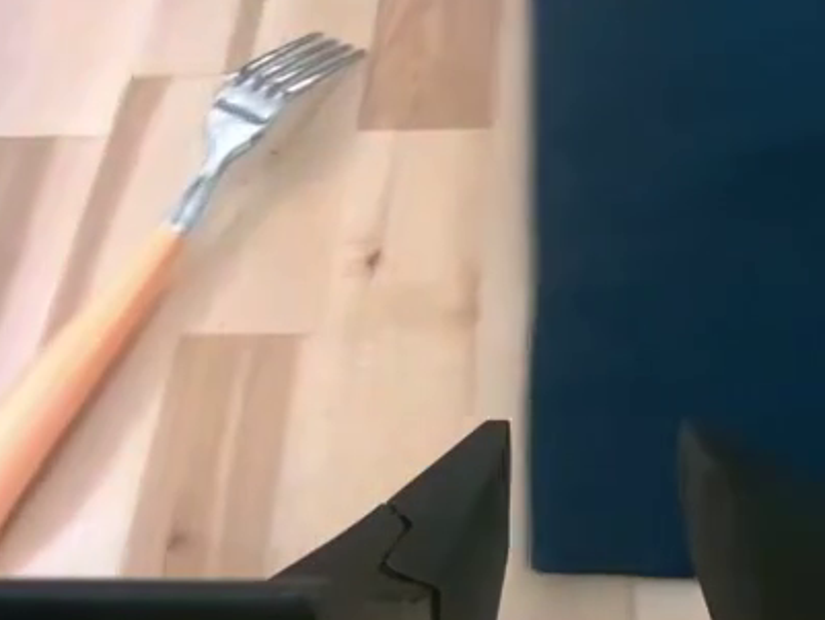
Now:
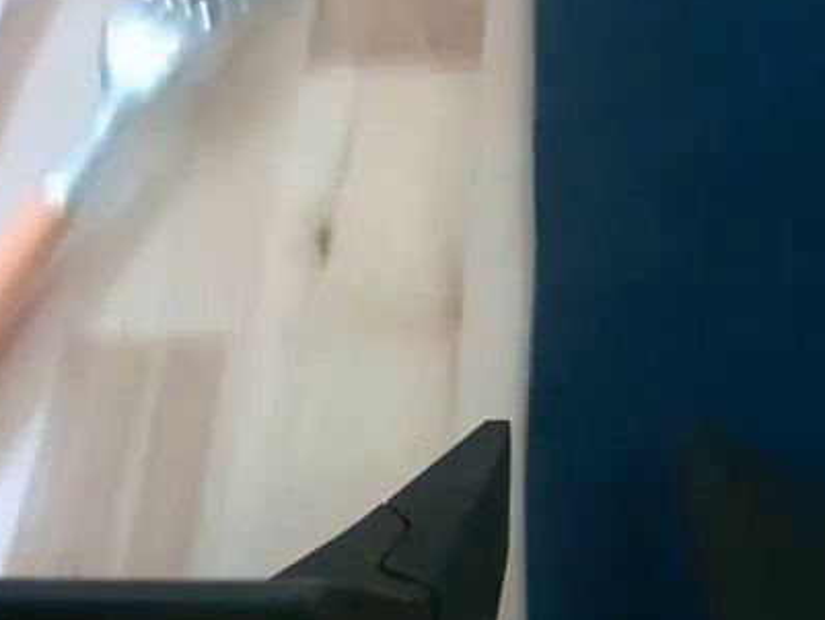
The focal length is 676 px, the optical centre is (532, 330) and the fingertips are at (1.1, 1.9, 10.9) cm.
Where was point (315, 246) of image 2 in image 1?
[366, 262]
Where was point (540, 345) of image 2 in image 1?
[538, 338]
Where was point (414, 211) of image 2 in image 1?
[442, 236]
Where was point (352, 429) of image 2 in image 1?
[396, 401]
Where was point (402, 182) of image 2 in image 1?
[432, 214]
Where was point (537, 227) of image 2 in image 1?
[536, 247]
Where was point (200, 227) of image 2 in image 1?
[280, 251]
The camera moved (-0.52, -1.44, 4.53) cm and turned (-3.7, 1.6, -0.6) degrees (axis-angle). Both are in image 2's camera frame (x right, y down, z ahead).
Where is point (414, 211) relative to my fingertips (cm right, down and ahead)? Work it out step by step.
Same point in image 1: (442, 236)
Lens distortion: small
Corrected for the turn = (442, 236) rotated by (3.7, -1.6, 0.6) degrees = (423, 189)
Shift in y = 189 - 211 = -22 px
Pixels from centre = 189 - 330 = -141 px
Depth = (focal length * move down - pixels from centre * move ahead) / shift = (676 * (-1.44) - (-141) * 4.53) / (-22) = (-973.44 - (-638.73)) / (-22) = -334.71 / (-22) = 15.2 cm
Right of the camera = (x - centre x) * depth / focal length = (414 - 532) * 15.2 / 676 = -2.7 cm
Down from the camera = (y - centre y) * depth / focal length = (211 - 330) * 15.2 / 676 = -2.7 cm
From the fingertips = (right, down, depth) - fingertips = (-2.7, -2.7, 15.2) - (1.1, 1.9, 10.9) = (-3.8, -4.6, 4.3) cm
If I closed now, would that point be between the fingertips? no
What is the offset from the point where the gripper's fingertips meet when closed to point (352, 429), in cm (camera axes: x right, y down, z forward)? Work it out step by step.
Same point in image 1: (396, 401)
Lens distortion: small
Corrected for the turn = (396, 401) rotated by (3.7, -1.6, 0.6) degrees = (376, 356)
Shift in y = 356 - 429 = -73 px
Pixels from centre = 356 - 330 = 26 px
Depth = (focal length * move down - pixels from centre * move ahead) / shift = (676 * (-1.44) - 26 * 4.53) / (-73) = (-973.44 - 117.78) / (-73) = -1091.22 / (-73) = 14.9 cm
Right of the camera = (x - centre x) * depth / focal length = (352 - 532) * 14.9 / 676 = -4.0 cm
Down from the camera = (y - centre y) * depth / focal length = (429 - 330) * 14.9 / 676 = 2.2 cm
From the fingertips = (right, down, depth) - fingertips = (-4.0, 2.2, 14.9) - (1.1, 1.9, 10.9) = (-5.1, 0.3, 4.0) cm
If I closed now, would that point be between the fingertips? no
